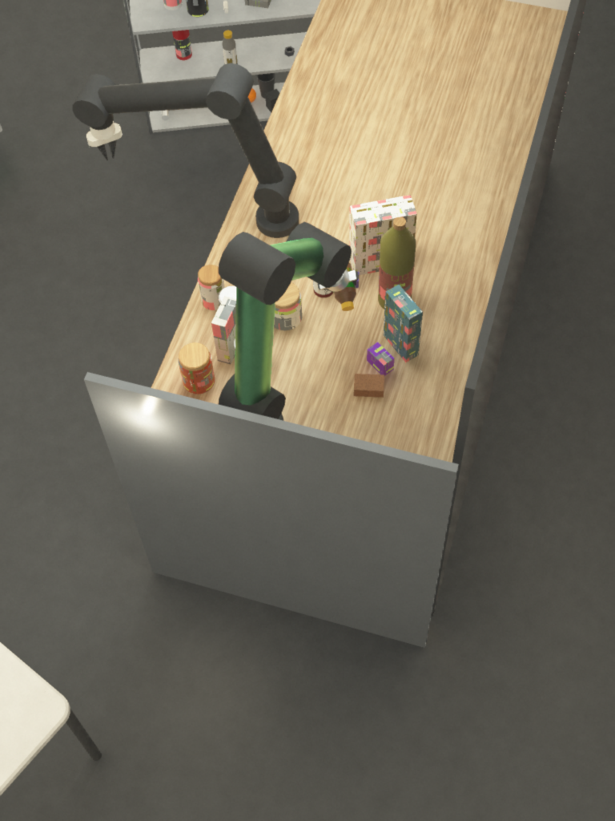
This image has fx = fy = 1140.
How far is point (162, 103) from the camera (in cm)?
285.4
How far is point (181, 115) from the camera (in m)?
4.311
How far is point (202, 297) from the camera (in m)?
2.987
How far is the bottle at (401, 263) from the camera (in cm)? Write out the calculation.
Real size ≈ 8.6 cm
Endpoints: (380, 262), (414, 264)
Apparent size = sqrt((414 - 380)^2 + (264 - 262)^2) = 34 px
Distance from the camera = focal length * real size / apparent size = 1140 * 8.6 / 34 = 288.4 cm
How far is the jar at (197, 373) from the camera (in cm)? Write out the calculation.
Real size ≈ 13.4 cm
Endpoints: (191, 343), (201, 393)
Apparent size = sqrt((201 - 191)^2 + (393 - 343)^2) = 51 px
Distance from the camera = focal length * real size / apparent size = 1140 * 13.4 / 51 = 299.5 cm
